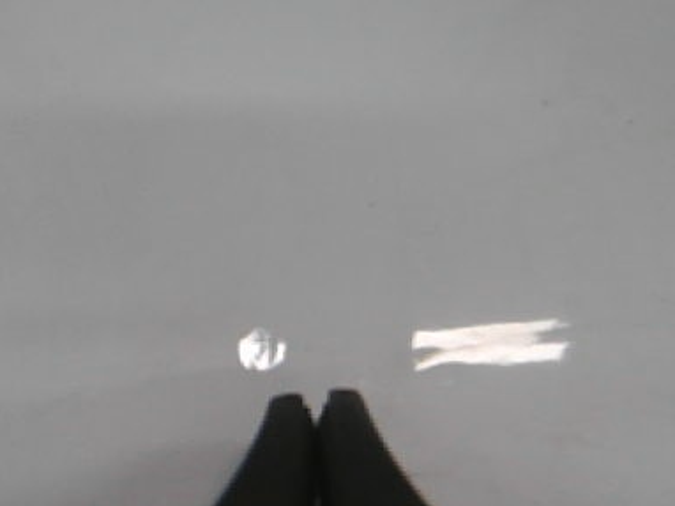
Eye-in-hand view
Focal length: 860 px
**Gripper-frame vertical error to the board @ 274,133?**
0.033 meters up

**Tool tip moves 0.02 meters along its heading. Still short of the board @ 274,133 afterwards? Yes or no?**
Yes

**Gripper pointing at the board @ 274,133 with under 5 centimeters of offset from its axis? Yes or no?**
Yes

